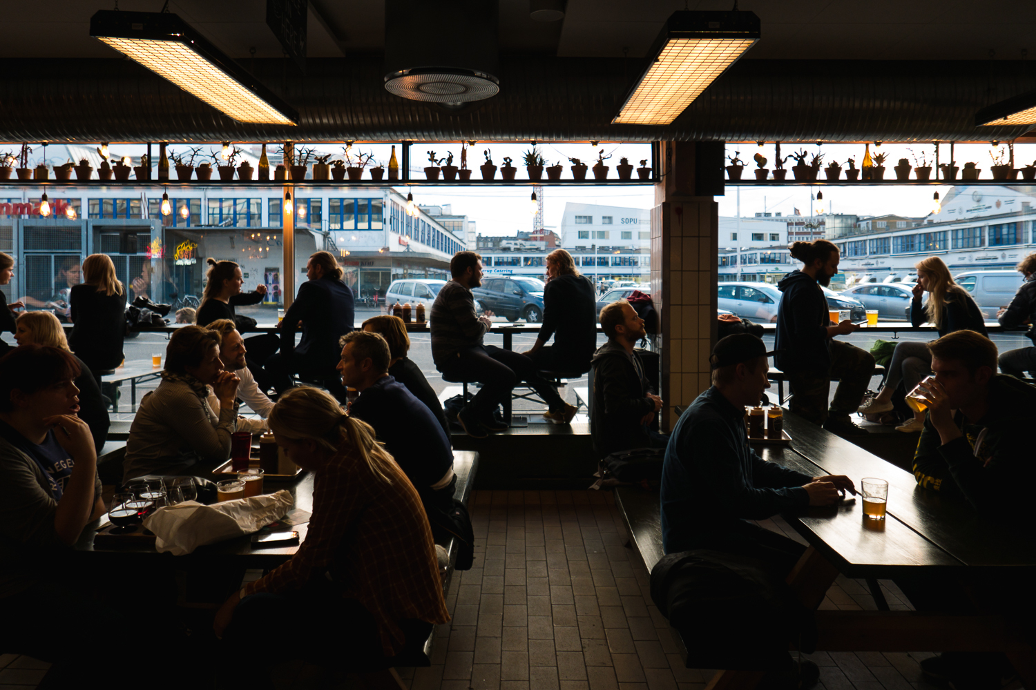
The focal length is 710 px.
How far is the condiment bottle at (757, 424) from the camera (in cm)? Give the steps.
Edges: (756, 406), (756, 438)
Actual span: about 15.6 cm
Apparent span = 438 - 406 = 32 px
Depth = focal length * actual span / apparent span = 710 * 15.6 / 32 = 346.1 cm
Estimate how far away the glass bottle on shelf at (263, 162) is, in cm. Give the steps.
Edges: (263, 143), (263, 181)
Actual span: about 31.6 cm
Apparent span = 181 - 143 = 38 px
Depth = focal length * actual span / apparent span = 710 * 31.6 / 38 = 590.4 cm
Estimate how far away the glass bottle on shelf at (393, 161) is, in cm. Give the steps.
Edges: (393, 145), (393, 181)
Actual span: about 30.4 cm
Apparent span = 181 - 145 = 36 px
Depth = focal length * actual span / apparent span = 710 * 30.4 / 36 = 599.6 cm
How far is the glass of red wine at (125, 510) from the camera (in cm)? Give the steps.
Edges: (127, 491), (127, 533)
Actual span: about 12.9 cm
Apparent span = 533 - 491 = 42 px
Depth = focal length * actual span / apparent span = 710 * 12.9 / 42 = 218.1 cm
